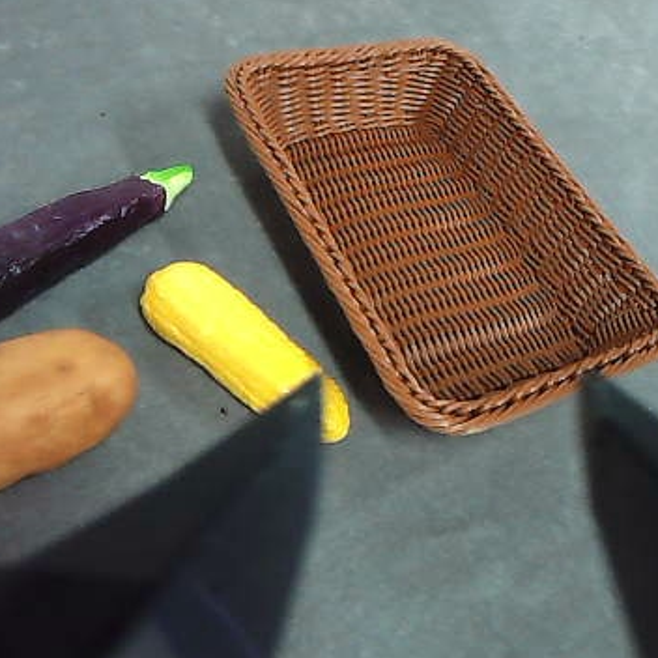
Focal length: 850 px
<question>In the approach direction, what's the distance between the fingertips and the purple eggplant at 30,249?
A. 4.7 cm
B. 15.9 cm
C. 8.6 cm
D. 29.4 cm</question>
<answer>D. 29.4 cm</answer>
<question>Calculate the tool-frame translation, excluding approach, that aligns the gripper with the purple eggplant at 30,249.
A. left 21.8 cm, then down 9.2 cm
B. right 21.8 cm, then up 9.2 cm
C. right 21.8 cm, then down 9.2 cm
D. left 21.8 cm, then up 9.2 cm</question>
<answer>A. left 21.8 cm, then down 9.2 cm</answer>
